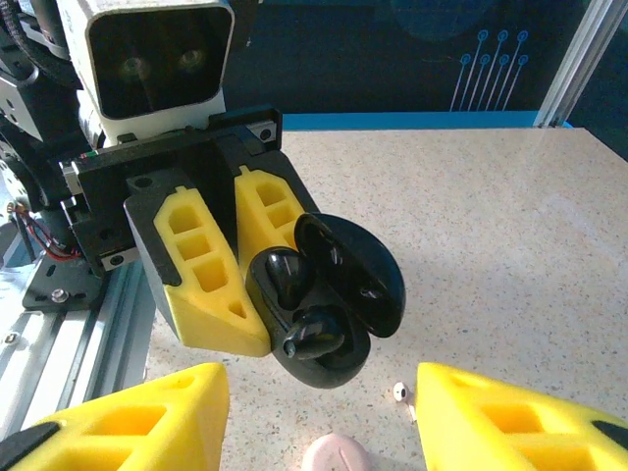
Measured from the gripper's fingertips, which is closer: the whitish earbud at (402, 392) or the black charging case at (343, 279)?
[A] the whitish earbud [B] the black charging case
[B]
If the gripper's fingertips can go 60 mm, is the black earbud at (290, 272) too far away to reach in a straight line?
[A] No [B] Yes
[A]
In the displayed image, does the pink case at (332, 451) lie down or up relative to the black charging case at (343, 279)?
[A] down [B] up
[A]
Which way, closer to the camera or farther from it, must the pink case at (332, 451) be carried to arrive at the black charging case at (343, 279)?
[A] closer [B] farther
[A]
